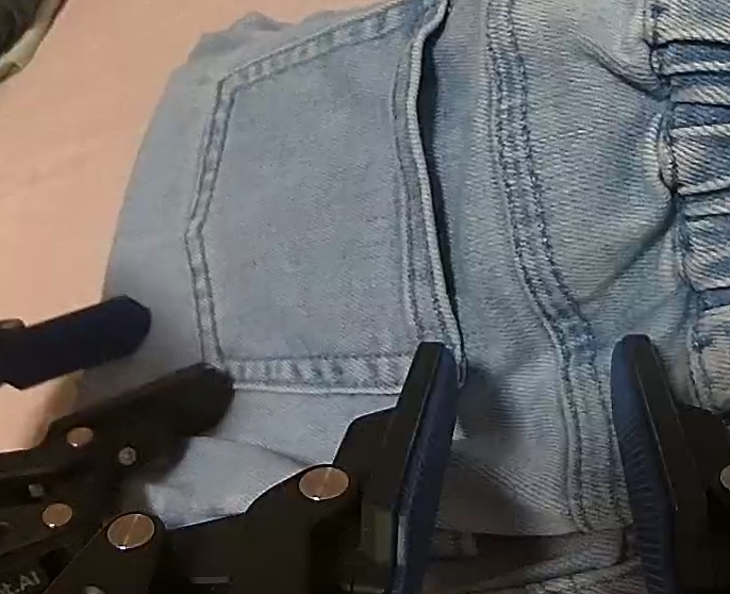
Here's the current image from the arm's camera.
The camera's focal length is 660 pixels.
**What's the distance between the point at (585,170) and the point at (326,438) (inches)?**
Around 3.4 in.

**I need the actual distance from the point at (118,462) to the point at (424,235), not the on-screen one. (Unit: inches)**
Around 4.0 in.

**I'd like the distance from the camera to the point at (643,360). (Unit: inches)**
Around 4.0 in.

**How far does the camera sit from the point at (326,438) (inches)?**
Around 6.1 in.

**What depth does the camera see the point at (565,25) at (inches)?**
Around 4.7 in.

